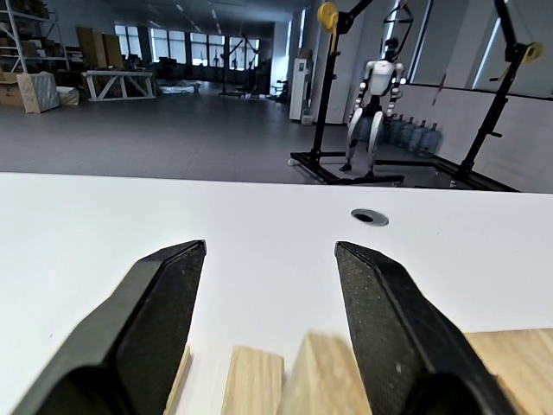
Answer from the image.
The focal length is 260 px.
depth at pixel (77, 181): 17.5 inches
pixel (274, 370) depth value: 7.1 inches
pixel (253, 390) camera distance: 6.6 inches
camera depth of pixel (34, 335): 7.9 inches
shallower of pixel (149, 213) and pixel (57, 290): pixel (57, 290)
